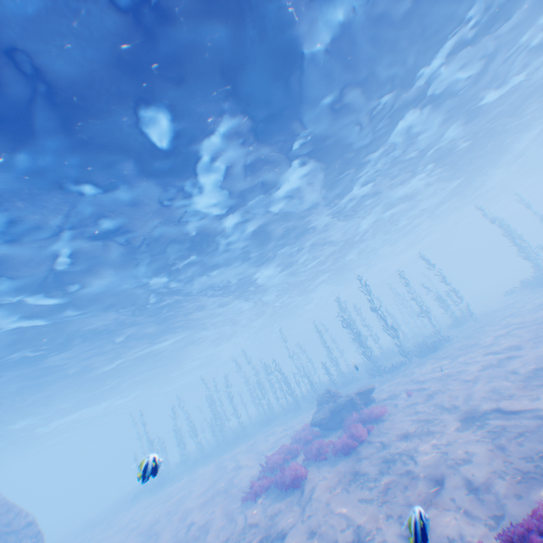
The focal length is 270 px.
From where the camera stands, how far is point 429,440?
8.83 m

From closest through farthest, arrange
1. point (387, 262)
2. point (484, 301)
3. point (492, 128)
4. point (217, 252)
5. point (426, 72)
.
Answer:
point (426, 72) → point (217, 252) → point (492, 128) → point (484, 301) → point (387, 262)

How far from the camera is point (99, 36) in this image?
6.52m

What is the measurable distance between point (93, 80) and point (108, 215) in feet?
17.7

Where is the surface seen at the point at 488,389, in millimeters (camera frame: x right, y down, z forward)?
(8084, 4414, 10125)

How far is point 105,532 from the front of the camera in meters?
20.1

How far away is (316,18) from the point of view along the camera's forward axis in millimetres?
8461

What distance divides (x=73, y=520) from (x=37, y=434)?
1331 cm

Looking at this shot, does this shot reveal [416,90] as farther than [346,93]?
Yes

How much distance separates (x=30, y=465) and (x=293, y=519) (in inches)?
3702

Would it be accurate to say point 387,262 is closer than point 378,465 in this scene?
No

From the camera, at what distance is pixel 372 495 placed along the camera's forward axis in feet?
24.9

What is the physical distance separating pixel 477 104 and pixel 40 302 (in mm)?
28487

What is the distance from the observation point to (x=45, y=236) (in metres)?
10.7

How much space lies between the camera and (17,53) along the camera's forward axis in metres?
6.12

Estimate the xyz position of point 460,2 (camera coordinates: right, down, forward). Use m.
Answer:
(7.21, -10.29, 10.38)

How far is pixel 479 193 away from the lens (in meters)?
39.9

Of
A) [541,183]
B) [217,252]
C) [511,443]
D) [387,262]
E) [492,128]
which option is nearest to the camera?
[511,443]

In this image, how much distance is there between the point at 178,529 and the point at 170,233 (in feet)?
47.0

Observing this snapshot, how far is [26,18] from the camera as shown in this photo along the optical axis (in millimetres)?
5750

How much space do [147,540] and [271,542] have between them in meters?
10.3

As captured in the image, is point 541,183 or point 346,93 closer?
point 346,93

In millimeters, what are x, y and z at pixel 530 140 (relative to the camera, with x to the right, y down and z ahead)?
(28148, -14235, 29484)
